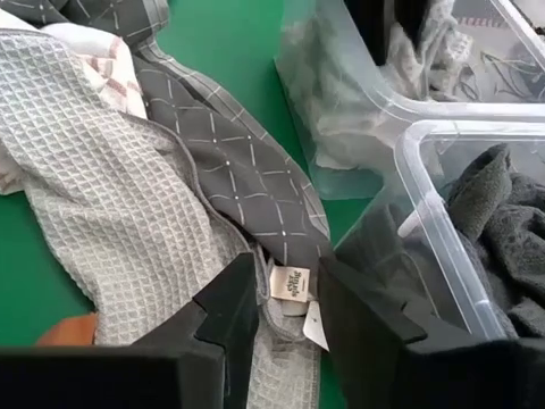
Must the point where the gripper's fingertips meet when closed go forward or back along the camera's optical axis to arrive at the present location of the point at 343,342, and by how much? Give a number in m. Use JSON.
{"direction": "back", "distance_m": 0.025}

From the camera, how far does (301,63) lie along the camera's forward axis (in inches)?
14.36

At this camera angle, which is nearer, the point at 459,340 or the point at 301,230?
the point at 459,340

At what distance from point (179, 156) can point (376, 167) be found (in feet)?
0.557

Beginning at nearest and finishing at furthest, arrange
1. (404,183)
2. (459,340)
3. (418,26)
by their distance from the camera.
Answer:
(459,340) → (404,183) → (418,26)

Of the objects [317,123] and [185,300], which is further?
[317,123]

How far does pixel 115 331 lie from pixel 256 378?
0.318 feet

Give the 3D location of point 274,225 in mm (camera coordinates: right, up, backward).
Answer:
(1, -16, -276)

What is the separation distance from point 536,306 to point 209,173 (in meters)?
0.223

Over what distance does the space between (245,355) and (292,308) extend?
189 mm

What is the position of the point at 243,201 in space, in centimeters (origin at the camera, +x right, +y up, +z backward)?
(-2.2, 0.2, -27.9)

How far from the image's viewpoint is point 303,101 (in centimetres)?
36.6

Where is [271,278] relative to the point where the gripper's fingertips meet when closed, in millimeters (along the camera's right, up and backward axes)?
(-5, -35, -161)

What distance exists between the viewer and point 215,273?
0.250 meters

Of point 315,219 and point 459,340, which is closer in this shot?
point 459,340

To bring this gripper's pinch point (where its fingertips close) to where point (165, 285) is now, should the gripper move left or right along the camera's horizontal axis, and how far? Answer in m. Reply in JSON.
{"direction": "left", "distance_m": 0.079}

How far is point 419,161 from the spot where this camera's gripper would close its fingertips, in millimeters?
135

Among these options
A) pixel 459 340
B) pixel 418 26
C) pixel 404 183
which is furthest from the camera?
pixel 418 26

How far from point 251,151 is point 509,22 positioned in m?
0.269

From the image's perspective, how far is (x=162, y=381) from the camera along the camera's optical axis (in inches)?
1.36

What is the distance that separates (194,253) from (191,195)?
44 mm

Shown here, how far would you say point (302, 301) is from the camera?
0.270 meters

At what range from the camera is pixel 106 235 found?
25.4 cm

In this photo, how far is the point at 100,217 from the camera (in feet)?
0.825

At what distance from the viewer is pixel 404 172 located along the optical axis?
0.212 m

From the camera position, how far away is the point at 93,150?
247mm

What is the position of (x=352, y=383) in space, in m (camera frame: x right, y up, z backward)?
(0.017, -0.039, -0.081)
